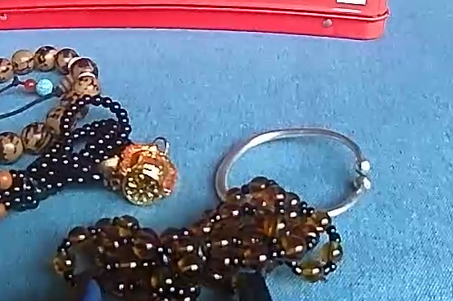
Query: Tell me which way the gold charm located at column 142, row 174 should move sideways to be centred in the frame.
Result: Right.
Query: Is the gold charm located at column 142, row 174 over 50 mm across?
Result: No.
